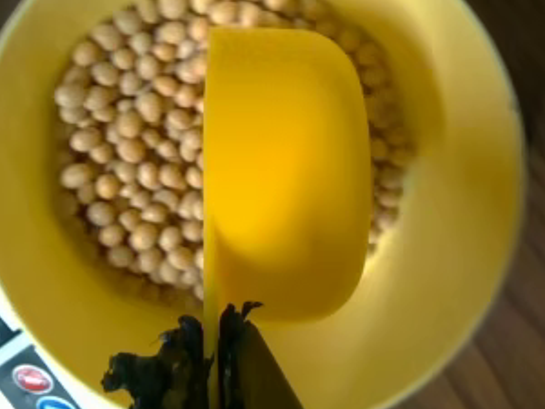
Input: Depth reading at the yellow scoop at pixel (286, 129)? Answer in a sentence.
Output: It's 0.120 m away.
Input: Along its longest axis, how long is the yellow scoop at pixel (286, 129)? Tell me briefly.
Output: Roughly 0.064 m.
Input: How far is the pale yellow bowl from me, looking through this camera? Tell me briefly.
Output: Maybe 0.144 m.
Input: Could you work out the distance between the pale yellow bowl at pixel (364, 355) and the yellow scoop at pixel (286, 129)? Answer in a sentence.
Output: The distance is about 0.063 m.
